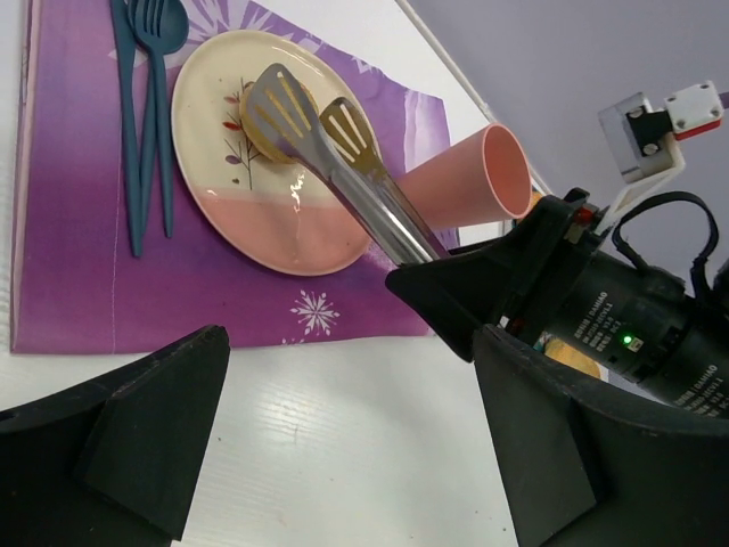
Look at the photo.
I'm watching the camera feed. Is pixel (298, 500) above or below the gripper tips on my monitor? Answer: Below.
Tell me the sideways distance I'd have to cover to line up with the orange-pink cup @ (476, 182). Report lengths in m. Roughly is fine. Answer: 0.10 metres right.
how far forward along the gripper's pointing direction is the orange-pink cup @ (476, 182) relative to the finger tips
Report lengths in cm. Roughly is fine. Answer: 21 centimetres.
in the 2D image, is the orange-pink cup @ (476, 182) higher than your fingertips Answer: Yes.
